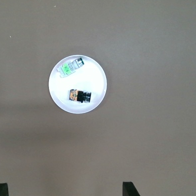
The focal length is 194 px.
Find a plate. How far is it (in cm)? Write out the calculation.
Location: (94, 75)
Edge pixels: (48, 84), (106, 84)
Span in pixels = 106 - 48 = 58 px
Physical span ≈ 18.6 cm
Distance = focal length * physical span / span in pixels = 194 * 18.6 / 58 = 62.2 cm
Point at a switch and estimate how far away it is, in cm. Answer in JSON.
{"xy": [80, 96], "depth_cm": 61.5}
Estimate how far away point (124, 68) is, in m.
0.615
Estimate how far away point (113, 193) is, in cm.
70.7
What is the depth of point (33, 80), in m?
0.636
